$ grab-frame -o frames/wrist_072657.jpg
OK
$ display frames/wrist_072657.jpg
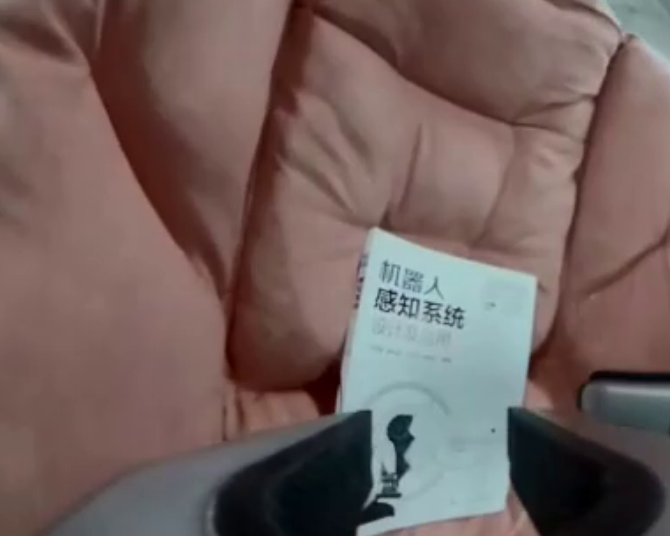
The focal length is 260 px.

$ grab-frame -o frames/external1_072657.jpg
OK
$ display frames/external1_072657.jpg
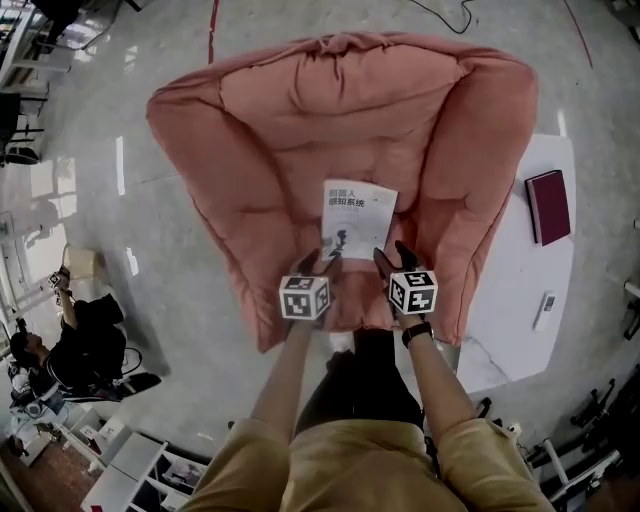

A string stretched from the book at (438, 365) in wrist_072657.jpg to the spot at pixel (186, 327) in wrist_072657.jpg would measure 192 millimetres.
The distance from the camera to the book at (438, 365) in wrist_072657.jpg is 212 millimetres.
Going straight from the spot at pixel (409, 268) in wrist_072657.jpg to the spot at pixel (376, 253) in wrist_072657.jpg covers 35 millimetres.
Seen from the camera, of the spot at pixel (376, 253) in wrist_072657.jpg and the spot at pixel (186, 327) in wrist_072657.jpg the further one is the spot at pixel (376, 253) in wrist_072657.jpg.
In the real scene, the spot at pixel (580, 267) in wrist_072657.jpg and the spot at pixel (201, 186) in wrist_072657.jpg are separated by 363 millimetres, point to point.
